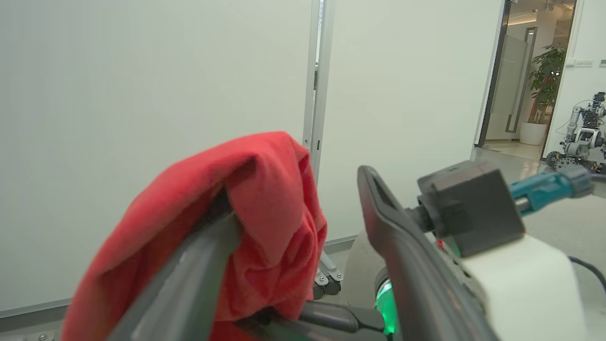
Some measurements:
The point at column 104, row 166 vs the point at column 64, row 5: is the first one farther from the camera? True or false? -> true
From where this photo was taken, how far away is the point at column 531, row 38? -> around 393.4 cm
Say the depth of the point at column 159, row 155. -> around 71.1 cm
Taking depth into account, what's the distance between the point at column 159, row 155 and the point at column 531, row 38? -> around 544.7 cm
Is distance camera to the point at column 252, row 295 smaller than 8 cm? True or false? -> false
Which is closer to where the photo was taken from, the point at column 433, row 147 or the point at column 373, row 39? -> the point at column 373, row 39
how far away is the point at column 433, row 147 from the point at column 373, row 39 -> around 60.2 cm
